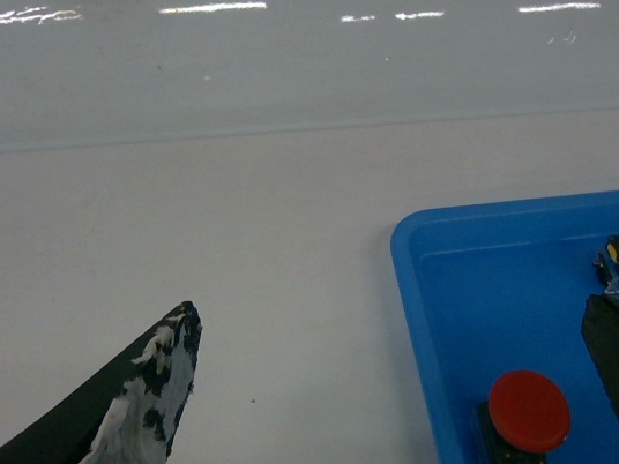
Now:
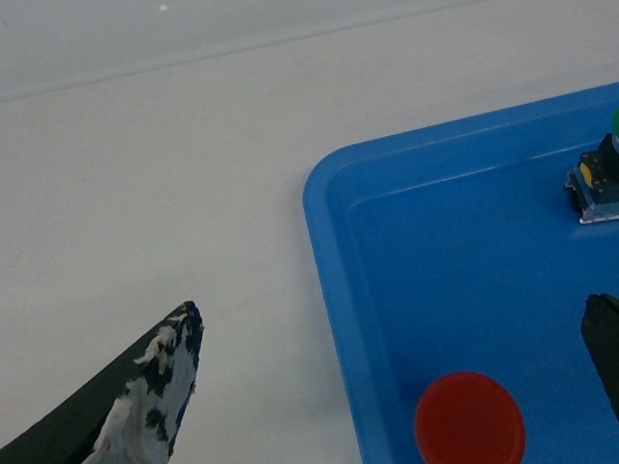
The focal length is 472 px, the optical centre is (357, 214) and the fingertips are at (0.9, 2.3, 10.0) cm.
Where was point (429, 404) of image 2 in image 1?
[499, 387]
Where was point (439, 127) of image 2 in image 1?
[498, 204]
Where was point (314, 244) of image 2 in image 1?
[399, 279]
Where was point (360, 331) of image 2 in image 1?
[435, 348]
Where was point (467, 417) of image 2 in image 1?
[529, 398]
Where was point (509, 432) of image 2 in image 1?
[560, 412]
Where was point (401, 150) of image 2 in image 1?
[468, 218]
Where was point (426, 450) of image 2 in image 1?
[499, 419]
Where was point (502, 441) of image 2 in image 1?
[555, 417]
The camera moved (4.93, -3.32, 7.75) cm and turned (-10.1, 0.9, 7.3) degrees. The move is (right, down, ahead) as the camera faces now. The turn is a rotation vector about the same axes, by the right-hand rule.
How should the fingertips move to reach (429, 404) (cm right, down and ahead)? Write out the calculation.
Match in image 1: (499, 387)
Lens distortion: small
Without the rotation = (499, 387) rotated by (10.1, -0.9, -7.3) degrees = (500, 279)
Disparity in y = 279 - 404 = -125 px
Pixels from centre = 279 - 214 = 65 px
Depth = (focal length * move down - pixels from centre * move ahead) / disparity = (472 * (-3.32) - 65 * 7.75) / (-125) = (-1567.04 - 503.75) / (-125) = -2070.79 / (-125) = 16.6 cm
Right of the camera = (x - centre x) * depth / focal length = (429 - 357) * 16.6 / 472 = 2.5 cm
Down from the camera = (y - centre y) * depth / focal length = (404 - 214) * 16.6 / 472 = 6.7 cm
From the fingertips = (right, down, depth) - fingertips = (2.5, 6.7, 16.6) - (0.9, 2.3, 10.0) = (1.6, 4.4, 6.6) cm
Would closing now pinch that exact spot? no
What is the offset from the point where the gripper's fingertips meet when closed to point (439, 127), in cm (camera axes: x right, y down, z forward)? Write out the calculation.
Match in image 1: (498, 204)
Lens distortion: small
Without the rotation = (498, 204) rotated by (10.1, -0.9, -7.3) degrees = (485, 102)
Disparity in x = 485 - 439 = 46 px
Pixels from centre = 485 - 357 = 128 px
Depth = (focal length * move right - pixels from centre * move ahead) / disparity = (472 * 4.93 - 128 * 7.75) / 46 = (2326.96 - 992) / 46 = 1334.96 / 46 = 29.0 cm
Right of the camera = (x - centre x) * depth / focal length = (439 - 357) * 29.0 / 472 = 5.0 cm
Down from the camera = (y - centre y) * depth / focal length = (127 - 214) * 29.0 / 472 = -5.3 cm
From the fingertips = (right, down, depth) - fingertips = (5.0, -5.3, 29.0) - (0.9, 2.3, 10.0) = (4.1, -7.6, 19.0) cm
Would closing now pinch that exact spot? no
